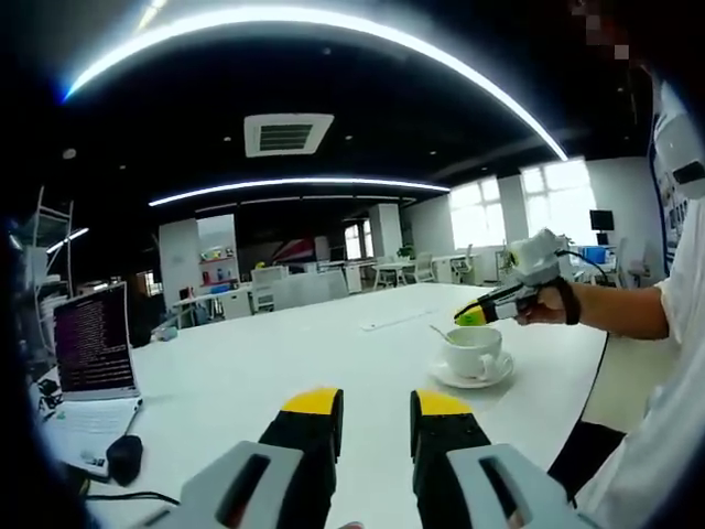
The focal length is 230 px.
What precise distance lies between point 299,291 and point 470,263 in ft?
14.14

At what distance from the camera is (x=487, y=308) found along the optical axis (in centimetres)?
30.8

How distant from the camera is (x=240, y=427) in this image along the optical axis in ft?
0.84

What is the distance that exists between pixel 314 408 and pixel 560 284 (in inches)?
13.60

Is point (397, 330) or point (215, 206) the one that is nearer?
point (397, 330)

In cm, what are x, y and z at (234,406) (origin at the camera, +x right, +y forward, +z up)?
(-23.1, 30.8, -20.3)

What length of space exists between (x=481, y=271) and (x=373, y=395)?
5358 millimetres

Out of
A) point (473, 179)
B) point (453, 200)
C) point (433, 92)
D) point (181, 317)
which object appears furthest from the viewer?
point (453, 200)

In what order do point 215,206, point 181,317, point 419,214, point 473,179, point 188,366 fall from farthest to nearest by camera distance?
1. point 419,214
2. point 473,179
3. point 215,206
4. point 181,317
5. point 188,366

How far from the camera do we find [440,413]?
0.268ft

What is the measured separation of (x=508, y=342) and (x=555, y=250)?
25.4 cm

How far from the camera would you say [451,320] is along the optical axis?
663 mm

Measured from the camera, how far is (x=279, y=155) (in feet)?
8.98

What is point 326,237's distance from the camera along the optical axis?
5.60 metres

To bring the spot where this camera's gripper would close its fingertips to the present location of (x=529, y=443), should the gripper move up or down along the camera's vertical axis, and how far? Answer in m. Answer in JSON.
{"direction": "down", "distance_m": 0.123}

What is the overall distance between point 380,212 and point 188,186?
4430 millimetres

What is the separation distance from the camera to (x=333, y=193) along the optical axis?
506.4 centimetres

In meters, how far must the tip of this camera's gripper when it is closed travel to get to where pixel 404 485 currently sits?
0.15

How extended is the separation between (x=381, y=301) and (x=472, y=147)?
3.57m

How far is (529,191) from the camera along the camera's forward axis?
142.13 inches

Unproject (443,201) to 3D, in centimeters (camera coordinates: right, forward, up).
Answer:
(195.0, 567.2, 225.6)

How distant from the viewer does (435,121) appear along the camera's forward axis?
94.25 inches

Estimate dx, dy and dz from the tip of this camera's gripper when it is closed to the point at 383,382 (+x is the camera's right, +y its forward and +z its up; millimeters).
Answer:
(27, 249, -115)

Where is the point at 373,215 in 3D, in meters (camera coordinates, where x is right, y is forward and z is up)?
(0.106, 5.819, 1.824)

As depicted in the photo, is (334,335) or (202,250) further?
(202,250)

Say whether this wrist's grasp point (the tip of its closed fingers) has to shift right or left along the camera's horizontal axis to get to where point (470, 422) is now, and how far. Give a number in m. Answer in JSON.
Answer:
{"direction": "right", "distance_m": 0.042}

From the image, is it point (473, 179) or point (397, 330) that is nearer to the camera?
point (397, 330)
